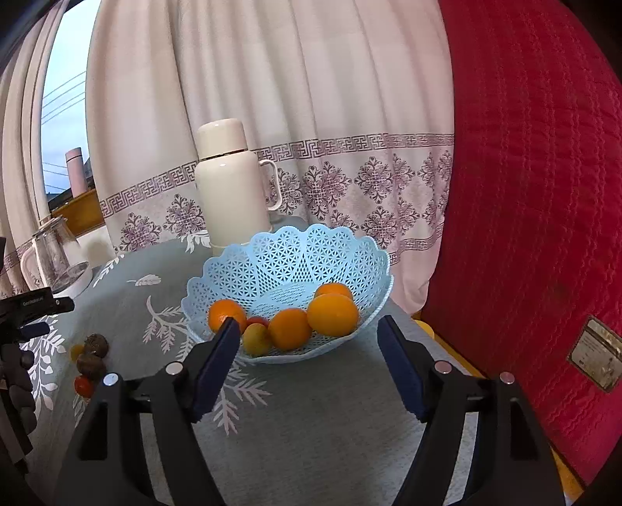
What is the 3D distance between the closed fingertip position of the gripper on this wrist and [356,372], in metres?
0.084

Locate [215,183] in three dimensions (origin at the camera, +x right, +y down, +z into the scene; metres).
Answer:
(-0.152, -0.119, 0.359)

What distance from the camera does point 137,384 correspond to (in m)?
0.062

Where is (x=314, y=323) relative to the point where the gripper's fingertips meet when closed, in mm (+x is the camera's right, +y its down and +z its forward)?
(4, 20, 68)

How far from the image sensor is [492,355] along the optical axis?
2.283 feet

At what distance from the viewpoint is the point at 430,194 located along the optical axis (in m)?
0.802

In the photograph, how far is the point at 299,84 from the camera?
1.650ft

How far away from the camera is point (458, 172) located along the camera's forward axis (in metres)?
0.821

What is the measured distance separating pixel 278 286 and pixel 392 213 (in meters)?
0.574

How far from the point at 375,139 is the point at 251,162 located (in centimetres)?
45.6

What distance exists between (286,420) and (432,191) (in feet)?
2.927

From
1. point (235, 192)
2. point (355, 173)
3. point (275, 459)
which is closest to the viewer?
point (275, 459)

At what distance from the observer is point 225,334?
0.097 meters

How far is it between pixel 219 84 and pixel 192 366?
0.682 meters

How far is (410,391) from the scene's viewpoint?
0.233 ft

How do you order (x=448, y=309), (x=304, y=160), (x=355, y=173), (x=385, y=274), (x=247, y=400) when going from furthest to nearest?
(x=448, y=309)
(x=355, y=173)
(x=304, y=160)
(x=385, y=274)
(x=247, y=400)

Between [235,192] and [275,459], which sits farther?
[235,192]

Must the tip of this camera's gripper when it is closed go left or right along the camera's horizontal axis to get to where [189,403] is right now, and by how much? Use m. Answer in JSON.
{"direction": "left", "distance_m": 0.039}

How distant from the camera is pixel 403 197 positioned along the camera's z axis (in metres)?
0.822

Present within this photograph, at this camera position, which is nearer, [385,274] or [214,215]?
[385,274]

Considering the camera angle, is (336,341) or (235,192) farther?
(235,192)

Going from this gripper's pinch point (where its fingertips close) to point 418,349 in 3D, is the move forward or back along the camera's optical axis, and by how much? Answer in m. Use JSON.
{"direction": "back", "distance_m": 0.045}

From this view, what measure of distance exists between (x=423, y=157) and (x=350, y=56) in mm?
435

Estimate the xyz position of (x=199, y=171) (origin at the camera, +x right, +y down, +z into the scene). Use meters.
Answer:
(-0.186, -0.146, 0.360)

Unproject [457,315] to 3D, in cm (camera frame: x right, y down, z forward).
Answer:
(66.3, 26.2, 89.7)

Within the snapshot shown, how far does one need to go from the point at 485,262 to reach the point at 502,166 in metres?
0.373

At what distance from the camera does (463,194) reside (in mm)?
816
